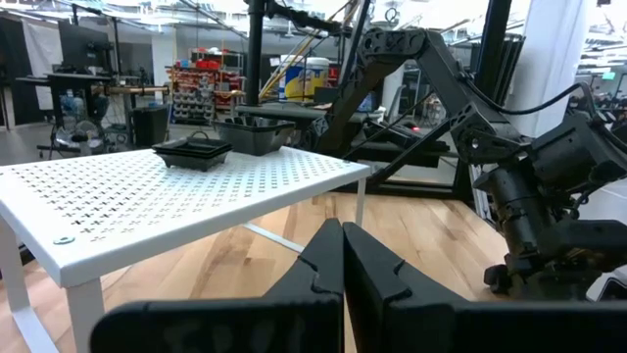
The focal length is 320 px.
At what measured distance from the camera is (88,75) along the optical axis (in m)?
3.183

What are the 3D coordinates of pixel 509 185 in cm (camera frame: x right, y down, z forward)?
(22.3, 0.7, 36.2)

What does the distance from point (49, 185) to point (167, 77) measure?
4302mm

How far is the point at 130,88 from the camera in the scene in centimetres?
343.2

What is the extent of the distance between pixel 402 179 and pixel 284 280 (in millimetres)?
876

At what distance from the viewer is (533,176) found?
35.6 cm

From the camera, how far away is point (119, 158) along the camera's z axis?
14.81 inches

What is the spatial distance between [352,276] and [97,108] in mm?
3927

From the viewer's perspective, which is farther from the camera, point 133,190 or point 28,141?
point 28,141

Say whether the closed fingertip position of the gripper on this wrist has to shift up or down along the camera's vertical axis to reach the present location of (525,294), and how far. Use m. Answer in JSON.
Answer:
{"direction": "down", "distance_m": 0.102}

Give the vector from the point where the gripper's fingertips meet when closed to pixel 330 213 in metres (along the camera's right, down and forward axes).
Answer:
(0.021, 0.052, 0.566)

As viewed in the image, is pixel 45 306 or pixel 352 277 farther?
pixel 45 306

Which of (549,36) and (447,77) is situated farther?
(549,36)

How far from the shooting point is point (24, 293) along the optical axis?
35.1cm

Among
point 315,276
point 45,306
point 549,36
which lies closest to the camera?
point 315,276

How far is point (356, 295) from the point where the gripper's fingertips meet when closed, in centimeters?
3.0

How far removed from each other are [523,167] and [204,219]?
0.350 m

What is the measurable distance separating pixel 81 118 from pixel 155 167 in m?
3.543

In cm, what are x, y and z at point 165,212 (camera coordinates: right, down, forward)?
(-11.7, 2.5, 24.5)

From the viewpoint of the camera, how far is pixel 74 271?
0.173 metres

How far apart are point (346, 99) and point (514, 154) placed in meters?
0.344

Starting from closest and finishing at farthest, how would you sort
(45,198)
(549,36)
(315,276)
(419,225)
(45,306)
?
(315,276) < (45,198) < (45,306) < (419,225) < (549,36)

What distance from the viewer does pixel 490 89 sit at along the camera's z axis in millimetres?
722

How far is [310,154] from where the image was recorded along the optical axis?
0.480 m

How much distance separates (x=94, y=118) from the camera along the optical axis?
318.7 centimetres

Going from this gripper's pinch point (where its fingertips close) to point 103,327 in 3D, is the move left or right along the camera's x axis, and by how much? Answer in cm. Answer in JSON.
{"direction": "left", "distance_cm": 3.4}

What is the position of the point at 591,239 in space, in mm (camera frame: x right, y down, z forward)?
(238, 52, 271)
